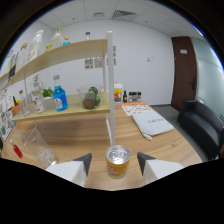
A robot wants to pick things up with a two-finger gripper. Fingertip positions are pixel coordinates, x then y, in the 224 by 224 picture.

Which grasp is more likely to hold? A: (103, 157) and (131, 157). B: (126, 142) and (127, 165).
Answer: A

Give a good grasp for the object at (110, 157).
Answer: [[101, 160], [133, 161]]

